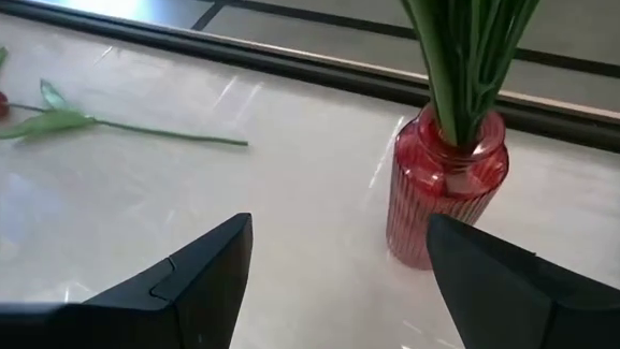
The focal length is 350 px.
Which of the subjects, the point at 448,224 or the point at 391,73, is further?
the point at 391,73

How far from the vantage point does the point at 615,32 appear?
1369 mm

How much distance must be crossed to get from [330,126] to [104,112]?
246 mm

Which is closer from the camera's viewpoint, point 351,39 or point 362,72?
point 362,72

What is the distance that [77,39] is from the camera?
450mm

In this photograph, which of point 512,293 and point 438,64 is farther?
point 438,64

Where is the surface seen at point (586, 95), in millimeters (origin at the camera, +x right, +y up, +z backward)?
(1015, 292, -1249)

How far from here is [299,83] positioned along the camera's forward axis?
0.349 m

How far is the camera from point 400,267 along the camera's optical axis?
0.799 ft

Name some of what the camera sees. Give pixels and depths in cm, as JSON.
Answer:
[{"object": "red vase", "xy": [446, 186], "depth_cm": 14.8}]

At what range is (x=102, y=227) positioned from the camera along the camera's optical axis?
301mm

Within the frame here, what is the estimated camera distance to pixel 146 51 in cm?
41.5

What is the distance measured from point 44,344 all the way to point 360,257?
23.0 cm

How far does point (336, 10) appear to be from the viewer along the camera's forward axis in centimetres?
169.2

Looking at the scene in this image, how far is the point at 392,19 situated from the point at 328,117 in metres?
1.479

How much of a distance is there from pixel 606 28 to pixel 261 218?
1.783 metres

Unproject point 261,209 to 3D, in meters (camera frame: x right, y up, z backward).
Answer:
(-0.039, -0.029, -0.285)

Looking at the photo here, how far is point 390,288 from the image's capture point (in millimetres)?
238
